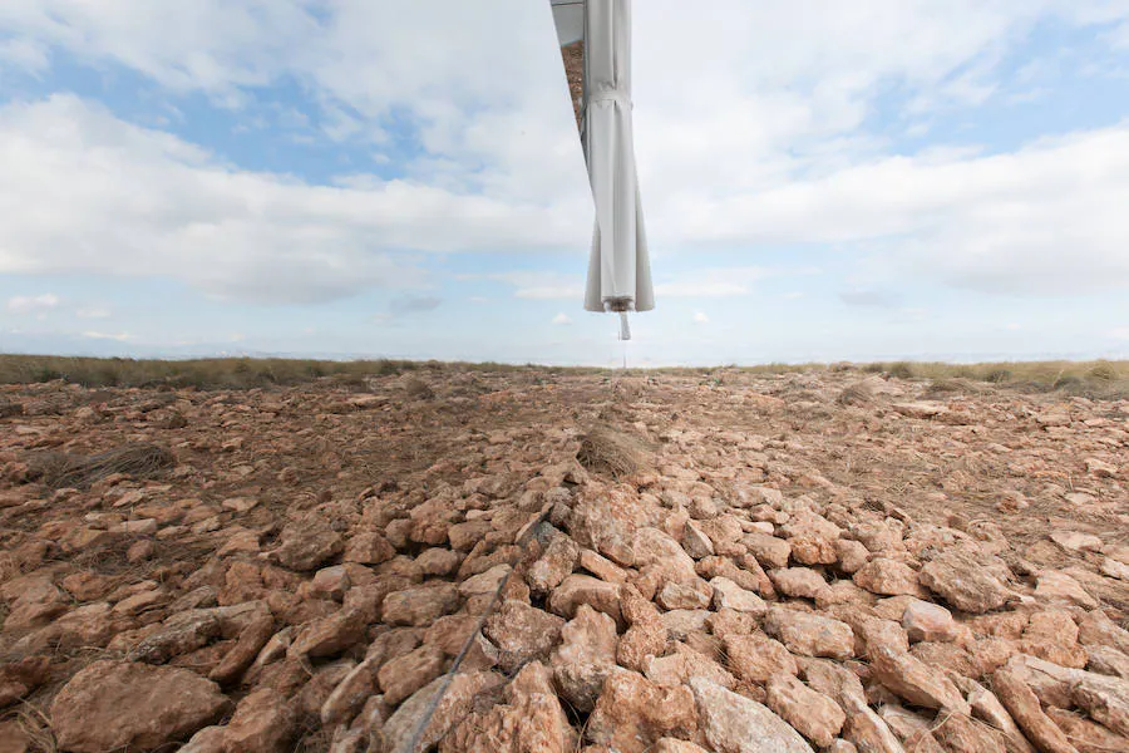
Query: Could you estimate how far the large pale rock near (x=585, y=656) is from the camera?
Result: Around 0.926m
